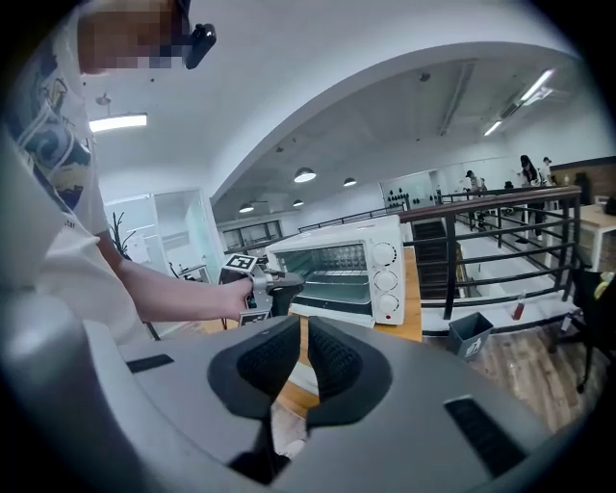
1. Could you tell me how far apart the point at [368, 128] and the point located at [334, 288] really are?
163.9 inches
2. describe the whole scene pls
A white toaster oven with three knobs sits on a wooden surface, and a person on the left holds a gripper device next to it. Behind it are dark railings, a dark bin on a wood-look floor and a few people in the distance on the right. The room is white with a big curved ceiling edge and several lights.
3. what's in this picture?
A fisheye view past a gripper's black fingers shows a person holding another gripper device up to a white toaster oven in a large indoor workspace.
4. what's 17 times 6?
102
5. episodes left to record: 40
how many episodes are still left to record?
There are 40 episodes left to record.
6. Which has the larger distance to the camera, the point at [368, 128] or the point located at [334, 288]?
The point at [368, 128]
